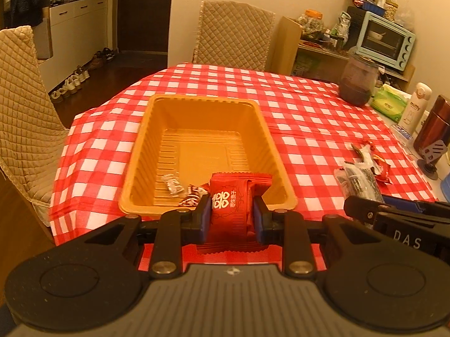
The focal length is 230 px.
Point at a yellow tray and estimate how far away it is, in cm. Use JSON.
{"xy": [194, 137], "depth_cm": 45.7}
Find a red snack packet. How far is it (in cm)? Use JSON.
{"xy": [232, 192], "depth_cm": 13.6}
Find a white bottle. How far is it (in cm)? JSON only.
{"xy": [414, 111], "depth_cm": 58.7}
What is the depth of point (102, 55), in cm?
251.7
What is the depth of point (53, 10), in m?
1.39
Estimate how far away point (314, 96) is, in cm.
70.2
